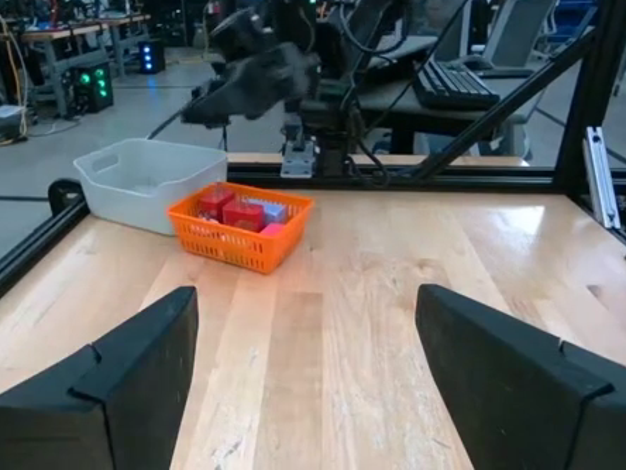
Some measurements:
The basket at [233, 244] — left of the gripper or not? Write 1 for yes and 0 for no.
Answer:
1
how far till the fingertips are even with the basket at [233, 244]
Answer in a sentence.
Answer:
I'd say 38.4 centimetres.
